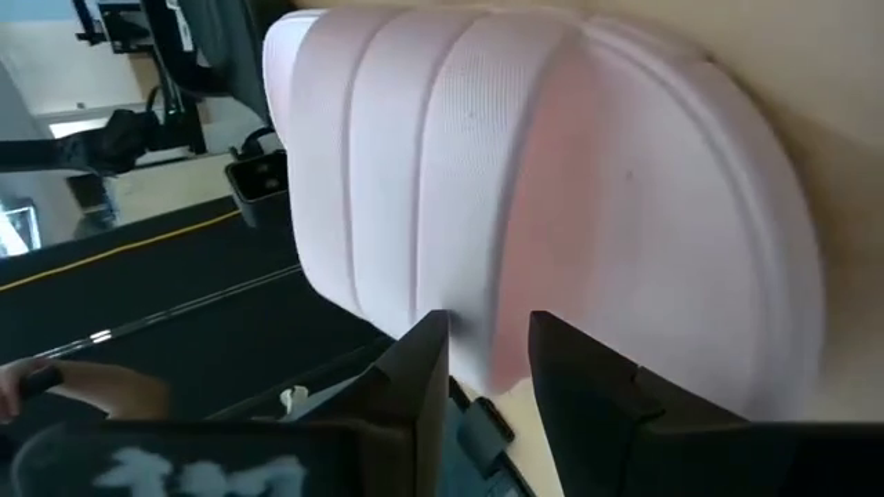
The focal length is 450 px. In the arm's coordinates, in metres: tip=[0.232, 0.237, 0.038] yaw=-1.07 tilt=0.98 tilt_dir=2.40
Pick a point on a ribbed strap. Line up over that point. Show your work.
Ribbed strap: pixel (475, 332)
Spot straight below the gripper: (487, 327)
Offset right in the image ≈ 0.001 m
Offset up in the image ≈ 0.003 m
Image right, in the arm's axes = (cos(yaw), sin(yaw)) = (cos(-1.07), sin(-1.07)) = (0.480, -0.877)
Image up, in the arm's axes = (-sin(yaw), cos(yaw)) = (0.877, 0.480)
Move = offset right × image right + offset up × image up = 0.001 × (0.480, -0.877) + 0.003 × (0.877, 0.480) = (0.003, 0.001) m
New position = tip + move = (0.232, 0.237) + (0.003, 0.001) = (0.235, 0.238) m
Length of the move = √(0.003² + 0.001²) = 0.003 m
Lined up before moving (within 0.02 m)? 0.003 < 0.02, so yes
